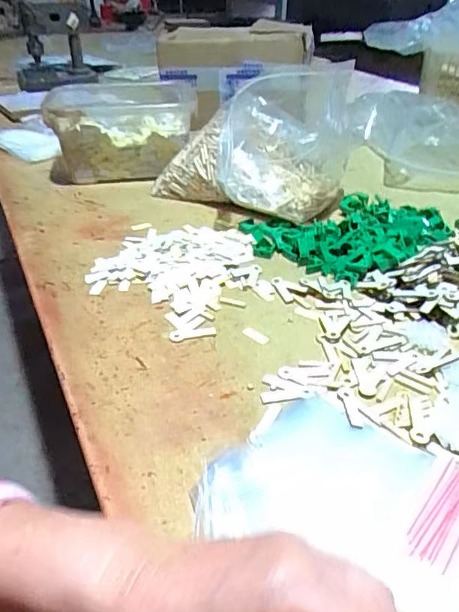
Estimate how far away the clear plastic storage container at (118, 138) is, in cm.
82.4
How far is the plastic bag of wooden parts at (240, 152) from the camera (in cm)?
73.7
